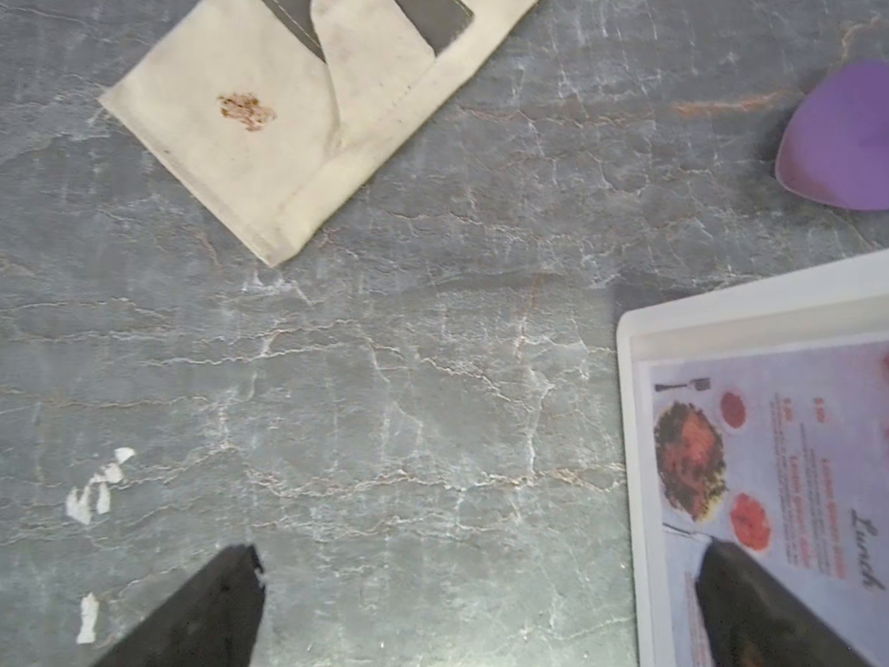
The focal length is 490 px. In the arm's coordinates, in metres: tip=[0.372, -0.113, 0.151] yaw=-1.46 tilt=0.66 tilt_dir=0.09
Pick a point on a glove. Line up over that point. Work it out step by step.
Glove: pixel (368, 4)
Where the gripper would land: (463, 472)
Gap right in the picture ≈ -0.050 m
Gap up in the picture ≈ 0.223 m
Picture right, in the arm's axes = (cos(yaw), sin(yaw)) = (cos(-1.46), sin(-1.46)) = (0.111, -0.994)
Picture up, in the arm's axes = (-sin(yaw), cos(yaw)) = (0.994, 0.111)
Move = gap right · picture right + gap up · picture up = -0.050 · (0.111, -0.994) + 0.223 · (0.994, 0.111) = (0.216, 0.074) m
New position = tip + move = (0.372, -0.113) + (0.216, 0.074) = (0.588, -0.039) m
Distance to move = √(0.216² + 0.074²) = 0.228 m
Lined up to begin with (within 0.02 m)? 0.228 ≥ 0.02, so no
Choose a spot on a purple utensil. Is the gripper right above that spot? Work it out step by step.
Purple utensil: pixel (867, 150)
Where the gripper would land: (463, 472)
Gap right in the picture ≈ 0.199 m
Gap up in the picture ≈ 0.143 m
Picture right, in the arm's axes = (cos(yaw), sin(yaw)) = (cos(-1.46), sin(-1.46)) = (0.111, -0.994)
Picture up, in the arm's axes = (-sin(yaw), cos(yaw)) = (0.994, 0.111)
Move = gap right · picture right + gap up · picture up = 0.199 · (0.111, -0.994) + 0.143 · (0.994, 0.111) = (0.164, -0.182) m
New position = tip + move = (0.372, -0.113) + (0.164, -0.182) = (0.536, -0.295) m
Distance to move = √(0.164² + (-0.182)²) = 0.245 m
Lined up (within 0.02 m)? 0.245 ≥ 0.02, so no
